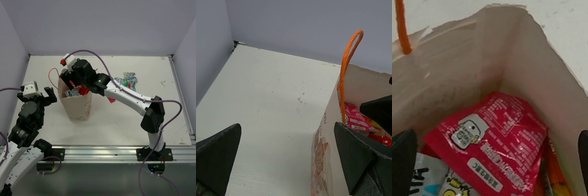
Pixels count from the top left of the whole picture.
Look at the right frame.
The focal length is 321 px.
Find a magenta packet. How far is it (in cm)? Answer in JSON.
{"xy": [494, 146], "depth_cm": 23.6}
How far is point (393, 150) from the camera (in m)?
0.118
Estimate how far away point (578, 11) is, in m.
0.468
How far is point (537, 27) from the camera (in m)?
0.162
